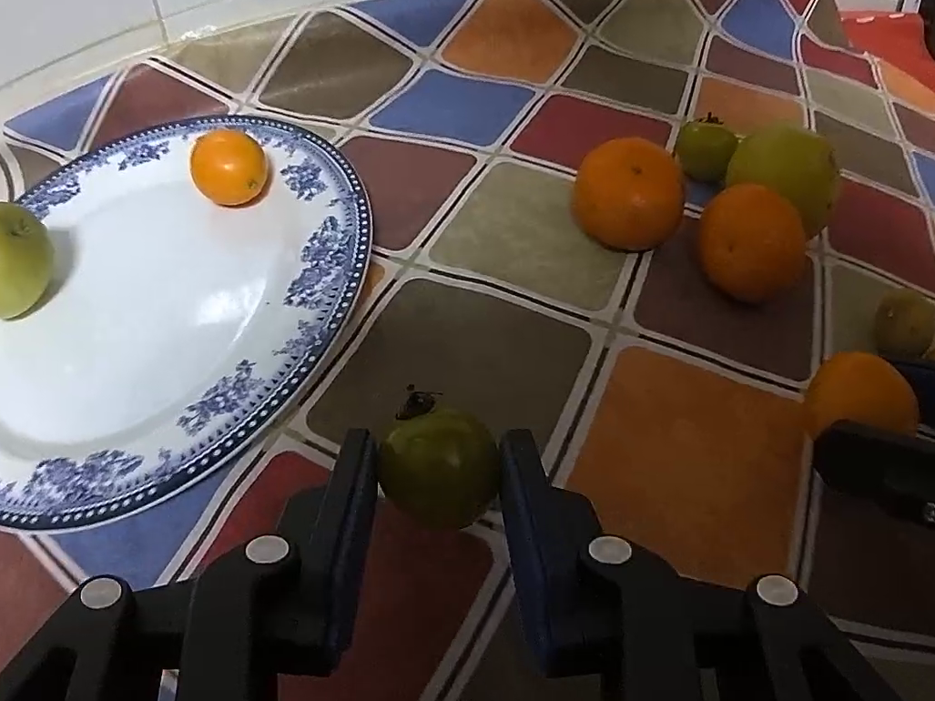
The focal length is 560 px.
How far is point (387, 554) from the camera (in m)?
0.131
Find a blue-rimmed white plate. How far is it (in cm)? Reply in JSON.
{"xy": [317, 314], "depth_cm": 17.2}
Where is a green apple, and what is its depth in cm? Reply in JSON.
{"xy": [3, 259], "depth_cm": 17.2}
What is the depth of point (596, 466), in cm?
14.3
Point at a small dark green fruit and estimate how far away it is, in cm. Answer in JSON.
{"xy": [440, 469], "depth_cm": 11.2}
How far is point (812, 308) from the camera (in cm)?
17.5
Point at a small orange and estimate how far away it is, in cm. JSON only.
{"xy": [230, 168], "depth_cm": 21.4}
